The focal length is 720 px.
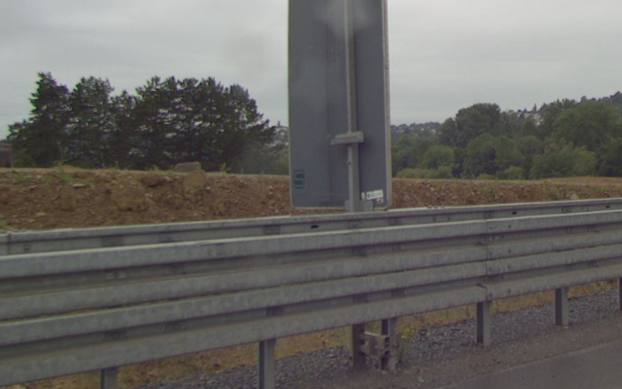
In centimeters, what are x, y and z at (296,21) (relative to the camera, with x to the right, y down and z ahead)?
(-11, -143, 622)

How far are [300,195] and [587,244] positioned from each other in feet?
8.54

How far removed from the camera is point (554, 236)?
19.9 ft

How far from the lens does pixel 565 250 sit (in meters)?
6.13

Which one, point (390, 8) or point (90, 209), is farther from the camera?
point (90, 209)

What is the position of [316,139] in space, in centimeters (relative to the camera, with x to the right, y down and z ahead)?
(6, -44, 603)

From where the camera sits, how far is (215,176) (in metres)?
13.8

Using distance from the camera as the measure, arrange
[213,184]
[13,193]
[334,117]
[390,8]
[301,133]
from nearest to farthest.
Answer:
[390,8], [334,117], [301,133], [13,193], [213,184]

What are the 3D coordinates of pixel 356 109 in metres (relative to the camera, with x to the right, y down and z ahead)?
(0.35, -0.63, 5.56)

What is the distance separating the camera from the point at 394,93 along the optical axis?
5.32 m

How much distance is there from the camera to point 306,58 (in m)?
6.10

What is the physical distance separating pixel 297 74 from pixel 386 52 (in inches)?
43.8

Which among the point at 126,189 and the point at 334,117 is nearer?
the point at 334,117

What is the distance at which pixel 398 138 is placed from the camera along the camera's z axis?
17.5 ft

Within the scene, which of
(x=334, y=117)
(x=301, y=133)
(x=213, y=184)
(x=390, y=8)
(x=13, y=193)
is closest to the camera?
(x=390, y=8)

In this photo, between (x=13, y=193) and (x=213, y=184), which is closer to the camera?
(x=13, y=193)

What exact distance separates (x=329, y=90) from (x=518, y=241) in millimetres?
1955

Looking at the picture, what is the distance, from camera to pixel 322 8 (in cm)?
597

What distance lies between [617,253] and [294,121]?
323 centimetres

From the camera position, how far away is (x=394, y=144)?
17.4 ft

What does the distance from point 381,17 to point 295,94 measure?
117cm

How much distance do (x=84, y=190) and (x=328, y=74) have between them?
23.9 feet

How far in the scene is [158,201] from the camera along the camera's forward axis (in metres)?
12.6
